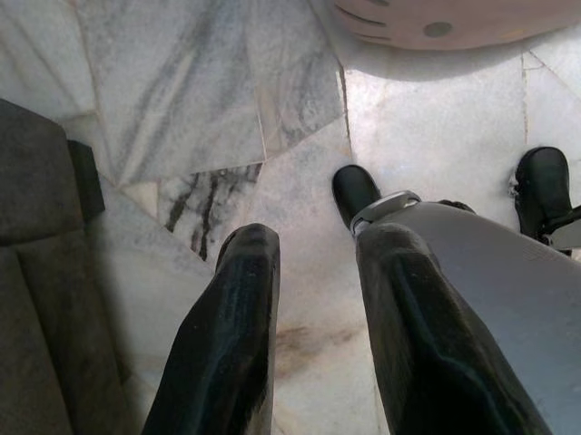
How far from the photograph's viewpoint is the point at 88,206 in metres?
0.642

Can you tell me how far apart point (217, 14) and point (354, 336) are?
0.595m

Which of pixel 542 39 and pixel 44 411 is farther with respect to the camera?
pixel 542 39

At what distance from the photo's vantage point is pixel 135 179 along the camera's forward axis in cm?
66.7

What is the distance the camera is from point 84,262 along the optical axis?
0.590 meters

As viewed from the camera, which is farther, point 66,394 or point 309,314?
point 309,314

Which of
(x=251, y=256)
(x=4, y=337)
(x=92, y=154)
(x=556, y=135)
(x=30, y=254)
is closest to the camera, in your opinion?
(x=251, y=256)

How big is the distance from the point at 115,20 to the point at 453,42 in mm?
545

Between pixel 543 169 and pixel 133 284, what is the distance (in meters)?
0.730

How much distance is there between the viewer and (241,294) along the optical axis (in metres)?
0.066

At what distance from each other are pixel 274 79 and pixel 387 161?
0.752 ft

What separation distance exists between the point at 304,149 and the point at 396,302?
1.840 feet

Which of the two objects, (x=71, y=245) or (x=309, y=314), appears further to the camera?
(x=309, y=314)

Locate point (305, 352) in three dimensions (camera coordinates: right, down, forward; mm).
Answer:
(24, 253, 663)

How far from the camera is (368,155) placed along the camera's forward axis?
600 millimetres

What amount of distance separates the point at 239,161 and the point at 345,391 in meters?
0.457

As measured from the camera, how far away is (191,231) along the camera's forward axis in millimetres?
663

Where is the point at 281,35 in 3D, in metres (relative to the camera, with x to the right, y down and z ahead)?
(-0.017, -0.289, 0.592)

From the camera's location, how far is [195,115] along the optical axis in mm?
630

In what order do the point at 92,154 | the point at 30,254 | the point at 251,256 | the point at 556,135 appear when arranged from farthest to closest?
the point at 92,154, the point at 556,135, the point at 30,254, the point at 251,256

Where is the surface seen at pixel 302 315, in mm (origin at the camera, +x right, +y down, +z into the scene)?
(19, 182, 653)

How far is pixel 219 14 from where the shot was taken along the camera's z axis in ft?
1.969

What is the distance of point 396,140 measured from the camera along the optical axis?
59.0 centimetres
